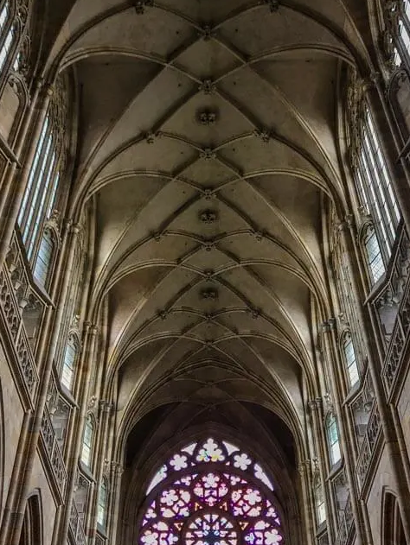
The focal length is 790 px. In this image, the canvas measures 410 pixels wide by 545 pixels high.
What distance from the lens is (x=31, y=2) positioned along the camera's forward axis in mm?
16651

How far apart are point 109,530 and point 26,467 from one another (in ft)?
34.6

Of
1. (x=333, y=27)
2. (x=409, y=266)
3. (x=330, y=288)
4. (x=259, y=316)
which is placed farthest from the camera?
(x=259, y=316)

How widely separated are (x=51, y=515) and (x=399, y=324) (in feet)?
26.9

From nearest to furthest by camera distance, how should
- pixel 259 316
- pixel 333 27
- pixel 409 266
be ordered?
pixel 409 266 < pixel 333 27 < pixel 259 316

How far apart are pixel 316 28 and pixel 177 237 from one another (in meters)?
8.37

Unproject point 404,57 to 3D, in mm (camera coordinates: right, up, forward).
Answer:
(3797, 4100, 14912)

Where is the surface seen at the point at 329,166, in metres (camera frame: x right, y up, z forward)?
(3.16, 2.69, 19.93)

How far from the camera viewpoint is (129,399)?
2714 centimetres

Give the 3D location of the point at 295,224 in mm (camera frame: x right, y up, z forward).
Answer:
(2632, 1414, 23039)

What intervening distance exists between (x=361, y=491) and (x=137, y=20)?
11.8 m

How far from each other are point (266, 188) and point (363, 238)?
5.30 metres

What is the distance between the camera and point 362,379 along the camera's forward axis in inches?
708

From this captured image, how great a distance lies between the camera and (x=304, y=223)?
75.7ft

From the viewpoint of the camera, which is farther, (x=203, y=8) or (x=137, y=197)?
(x=137, y=197)

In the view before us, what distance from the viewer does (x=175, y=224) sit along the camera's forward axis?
23690 mm

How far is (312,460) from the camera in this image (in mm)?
24951

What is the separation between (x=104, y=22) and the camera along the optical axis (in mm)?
17937

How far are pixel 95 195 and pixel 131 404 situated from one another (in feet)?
26.5

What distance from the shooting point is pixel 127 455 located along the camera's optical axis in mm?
29320

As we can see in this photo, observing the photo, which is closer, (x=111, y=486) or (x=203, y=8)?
(x=203, y=8)

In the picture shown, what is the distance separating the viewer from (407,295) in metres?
13.5

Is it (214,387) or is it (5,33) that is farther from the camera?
(214,387)
